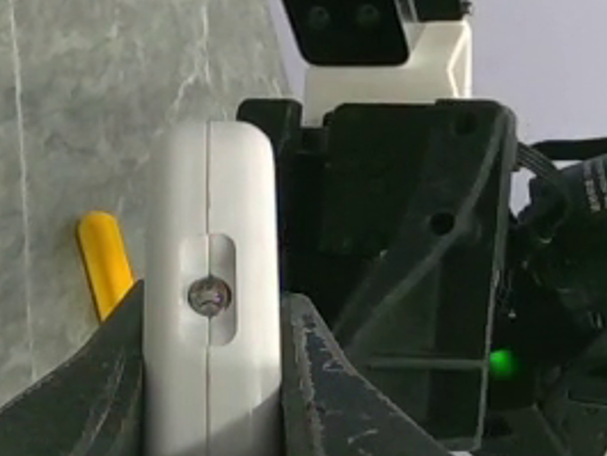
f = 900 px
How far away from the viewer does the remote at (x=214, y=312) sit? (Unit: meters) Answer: Approx. 0.107 m
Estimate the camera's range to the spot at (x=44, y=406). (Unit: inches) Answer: Approx. 3.6 in
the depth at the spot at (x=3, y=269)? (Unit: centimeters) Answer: Approx. 36.8 cm
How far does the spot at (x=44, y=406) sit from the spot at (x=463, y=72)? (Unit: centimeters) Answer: Approx. 23.6 cm
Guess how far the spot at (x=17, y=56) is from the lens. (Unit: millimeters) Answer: Approx. 406 mm
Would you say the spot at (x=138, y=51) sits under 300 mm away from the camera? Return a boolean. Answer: False
